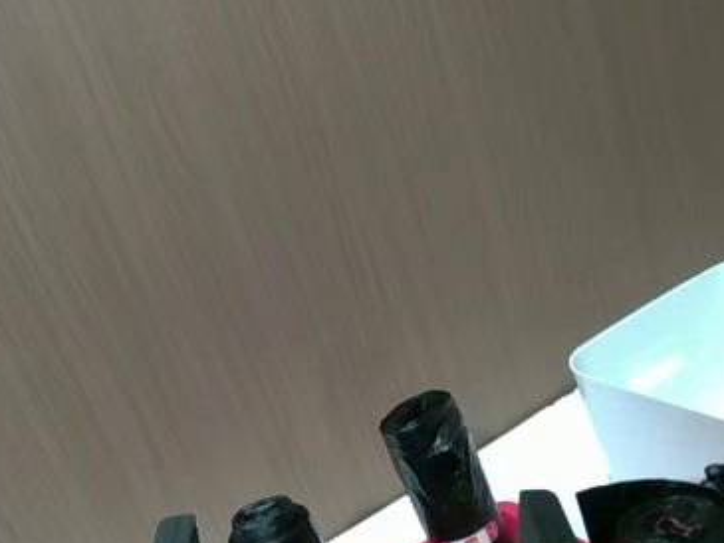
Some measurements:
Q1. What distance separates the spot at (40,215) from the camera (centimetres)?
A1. approx. 48.6 centimetres

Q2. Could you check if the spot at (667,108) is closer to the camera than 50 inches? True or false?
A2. true

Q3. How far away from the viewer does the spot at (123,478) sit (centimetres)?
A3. approx. 52.7 centimetres

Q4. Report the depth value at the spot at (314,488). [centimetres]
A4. approx. 60.0 centimetres

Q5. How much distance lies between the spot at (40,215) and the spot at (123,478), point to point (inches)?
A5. approx. 7.4 inches

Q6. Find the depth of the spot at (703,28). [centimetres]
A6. approx. 72.7 centimetres

